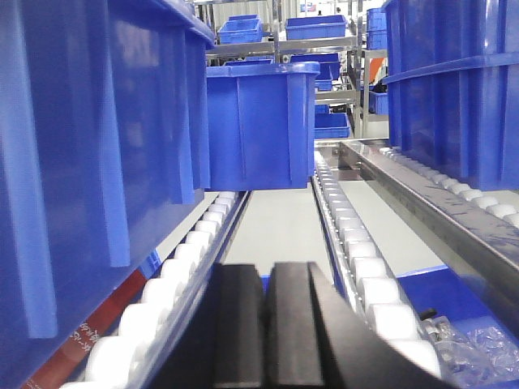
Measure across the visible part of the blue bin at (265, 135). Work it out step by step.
Real span ~ 17.0 cm
Opposite edges: (263, 65), (267, 188)
Apparent span = sqrt((267 - 263)**2 + (188 - 65)**2) = 123 px
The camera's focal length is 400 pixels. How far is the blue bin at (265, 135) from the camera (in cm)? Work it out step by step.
Depth = focal length * real span / apparent span = 400 * 17.0 / 123 = 55.3 cm
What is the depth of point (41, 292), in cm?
17.4
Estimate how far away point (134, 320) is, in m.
0.251
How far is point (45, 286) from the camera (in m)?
0.174
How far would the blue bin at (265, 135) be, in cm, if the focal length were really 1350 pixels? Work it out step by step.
Depth = focal length * real span / apparent span = 1350 * 17.0 / 123 = 186.6 cm
